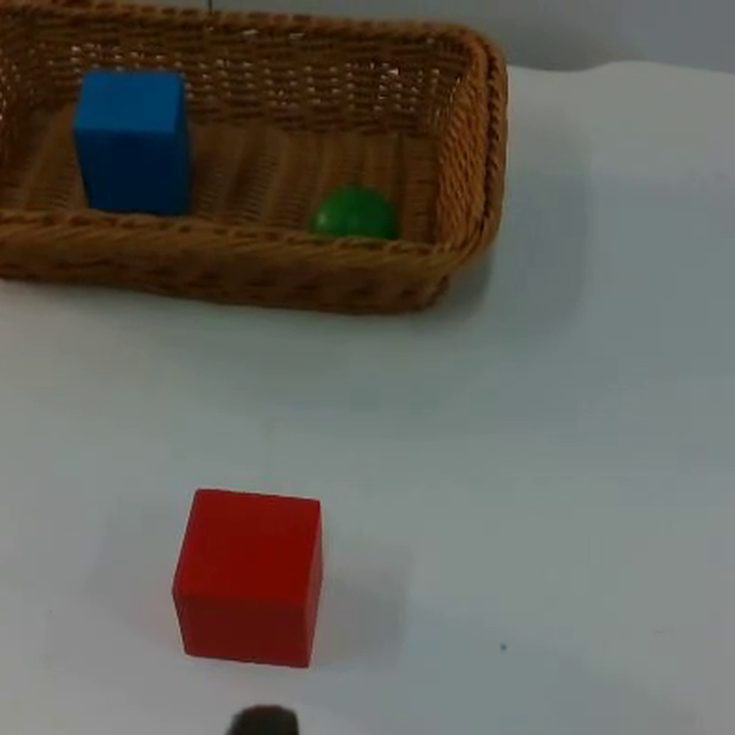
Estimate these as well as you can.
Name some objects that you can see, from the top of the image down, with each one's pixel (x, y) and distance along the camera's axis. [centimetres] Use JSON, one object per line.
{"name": "blue cube", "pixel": [131, 138], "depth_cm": 55.8}
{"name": "green ball", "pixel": [350, 211], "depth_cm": 54.4}
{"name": "red cube", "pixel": [248, 579], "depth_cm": 40.9}

